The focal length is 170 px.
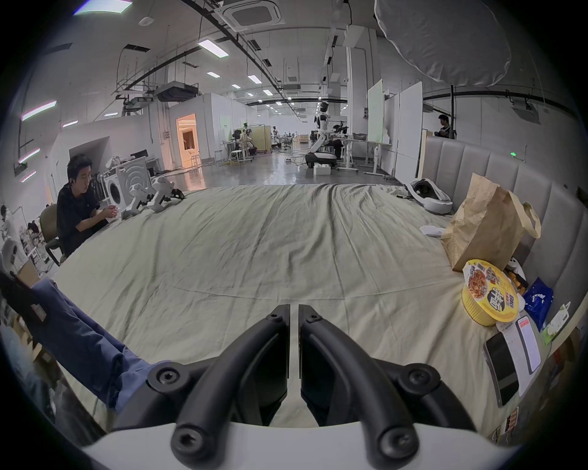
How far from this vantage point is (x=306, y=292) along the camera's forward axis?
322 millimetres

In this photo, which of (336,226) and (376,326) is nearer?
(376,326)

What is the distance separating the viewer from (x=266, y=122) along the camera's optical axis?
5867 mm

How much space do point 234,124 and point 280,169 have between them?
381.0cm

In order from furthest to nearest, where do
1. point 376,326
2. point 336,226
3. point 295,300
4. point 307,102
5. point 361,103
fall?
point 307,102, point 361,103, point 336,226, point 295,300, point 376,326

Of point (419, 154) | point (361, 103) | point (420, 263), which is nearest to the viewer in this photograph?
point (420, 263)

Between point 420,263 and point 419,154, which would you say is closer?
point 420,263

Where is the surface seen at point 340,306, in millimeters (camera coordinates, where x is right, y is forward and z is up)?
(83, 289, -127)

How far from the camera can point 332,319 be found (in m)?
0.268

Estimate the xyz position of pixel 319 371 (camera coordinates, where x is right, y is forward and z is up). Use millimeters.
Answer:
(12, 66, -64)

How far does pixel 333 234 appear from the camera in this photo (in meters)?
0.489

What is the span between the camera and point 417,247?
0.419 m

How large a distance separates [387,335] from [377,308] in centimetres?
5.7

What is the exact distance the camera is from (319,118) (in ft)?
10.493

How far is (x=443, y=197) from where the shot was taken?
1.851 feet

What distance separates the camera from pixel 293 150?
5941 millimetres

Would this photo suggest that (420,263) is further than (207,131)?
No

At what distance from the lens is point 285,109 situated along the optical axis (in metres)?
5.598

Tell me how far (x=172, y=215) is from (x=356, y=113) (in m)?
5.720

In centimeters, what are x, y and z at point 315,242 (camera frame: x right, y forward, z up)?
(5.7, 46.0, -1.8)

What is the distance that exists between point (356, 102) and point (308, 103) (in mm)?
2030

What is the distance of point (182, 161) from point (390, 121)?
7.161 meters

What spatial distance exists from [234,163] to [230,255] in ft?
18.351
